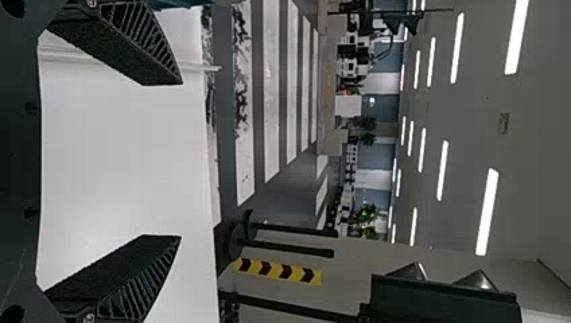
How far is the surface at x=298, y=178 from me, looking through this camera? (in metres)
5.01 metres
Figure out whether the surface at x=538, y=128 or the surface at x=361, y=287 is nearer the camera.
the surface at x=361, y=287
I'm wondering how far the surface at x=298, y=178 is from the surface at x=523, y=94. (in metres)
3.18 metres
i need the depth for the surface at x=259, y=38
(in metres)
2.89 metres
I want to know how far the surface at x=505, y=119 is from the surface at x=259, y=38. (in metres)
3.02 metres
